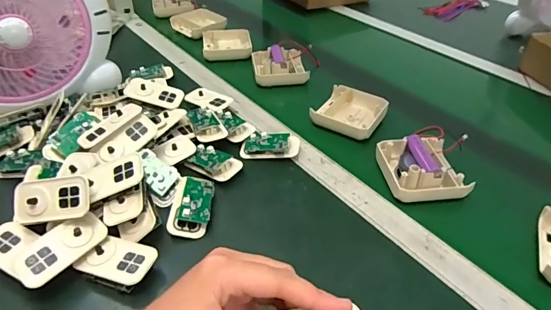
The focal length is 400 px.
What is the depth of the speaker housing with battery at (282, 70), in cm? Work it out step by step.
Opposite edges: (253, 71), (310, 71)
Real size ≈ 10.1 cm
Size in the image = 310 - 253 = 57 px
Depth = focal length · real size / size in the image = 400 · 10.1 / 57 = 70.9 cm
